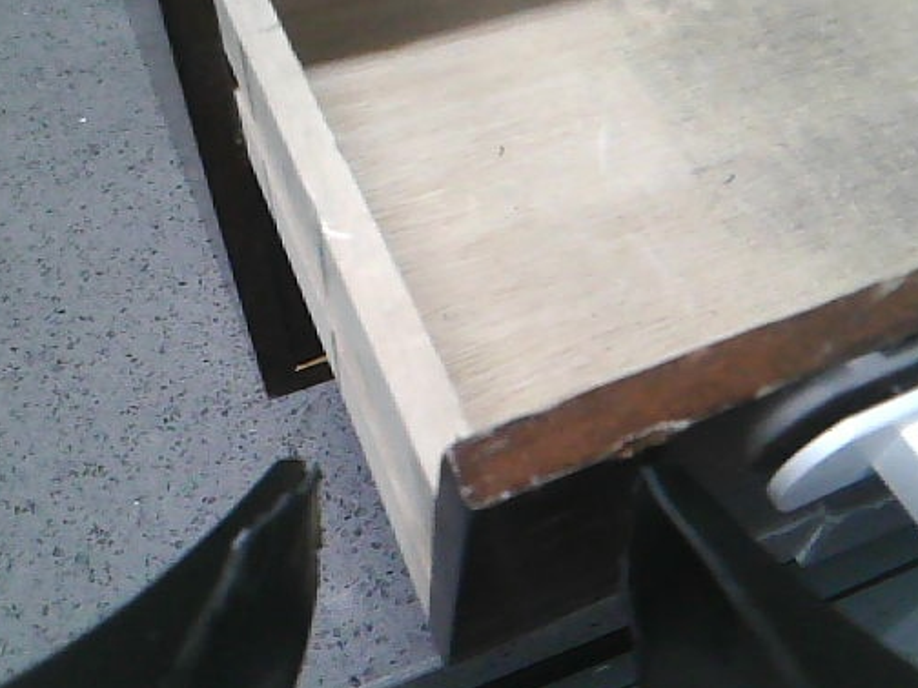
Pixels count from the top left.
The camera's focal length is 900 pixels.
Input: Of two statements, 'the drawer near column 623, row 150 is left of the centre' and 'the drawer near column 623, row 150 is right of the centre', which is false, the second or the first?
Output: the first
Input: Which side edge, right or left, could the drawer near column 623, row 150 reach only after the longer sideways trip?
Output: left
